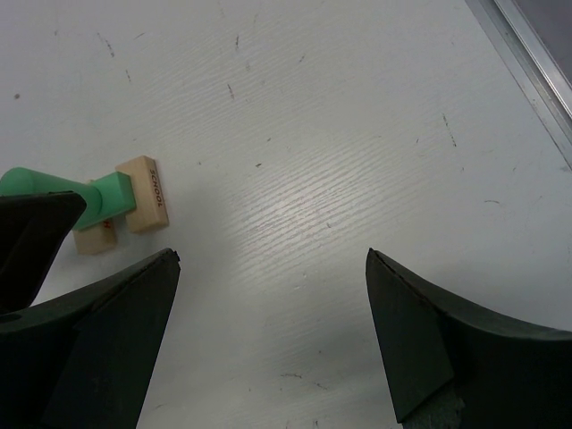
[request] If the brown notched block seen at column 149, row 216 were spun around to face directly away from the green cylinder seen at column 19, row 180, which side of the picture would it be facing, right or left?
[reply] Right.
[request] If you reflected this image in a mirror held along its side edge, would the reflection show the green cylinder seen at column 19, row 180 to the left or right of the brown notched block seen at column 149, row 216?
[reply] Right.
